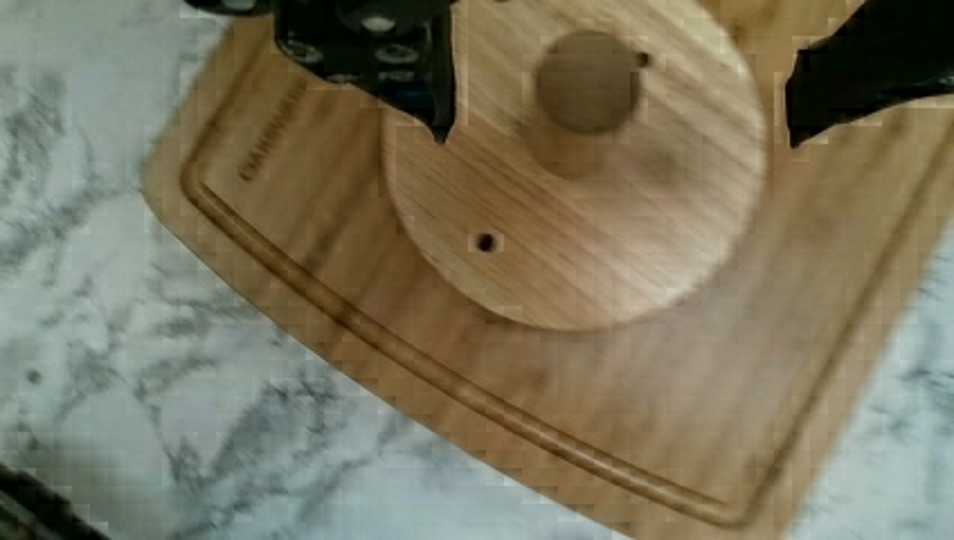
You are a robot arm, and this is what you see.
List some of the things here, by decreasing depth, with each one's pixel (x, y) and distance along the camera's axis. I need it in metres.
wooden cutting board: [714, 415]; 0.274 m
round wooden lid: [601, 160]; 0.247 m

